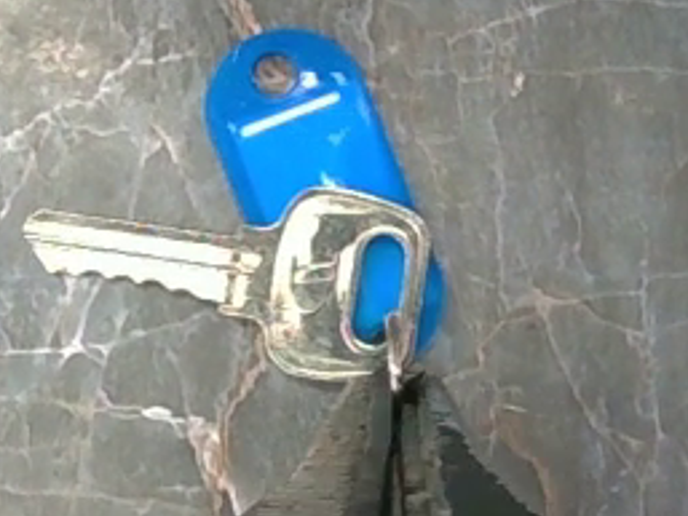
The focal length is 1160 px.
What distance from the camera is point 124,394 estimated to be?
15.4 centimetres

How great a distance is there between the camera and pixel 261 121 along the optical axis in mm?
152

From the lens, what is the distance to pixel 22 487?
152mm

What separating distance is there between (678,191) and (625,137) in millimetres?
11

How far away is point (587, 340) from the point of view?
0.514 ft

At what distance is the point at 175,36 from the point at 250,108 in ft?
0.054

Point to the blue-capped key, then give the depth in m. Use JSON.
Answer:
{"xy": [298, 145], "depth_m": 0.152}

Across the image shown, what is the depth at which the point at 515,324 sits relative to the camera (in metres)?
0.157

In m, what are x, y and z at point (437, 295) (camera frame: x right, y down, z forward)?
(0.013, 0.005, 0.155)

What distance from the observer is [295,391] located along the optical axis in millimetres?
155

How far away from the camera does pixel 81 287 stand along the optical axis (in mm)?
155

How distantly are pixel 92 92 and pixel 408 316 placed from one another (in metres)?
0.052

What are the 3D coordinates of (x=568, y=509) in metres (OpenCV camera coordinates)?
(0.030, 0.034, 0.154)

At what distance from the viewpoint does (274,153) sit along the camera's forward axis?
15.2 centimetres

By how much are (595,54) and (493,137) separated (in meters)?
0.019
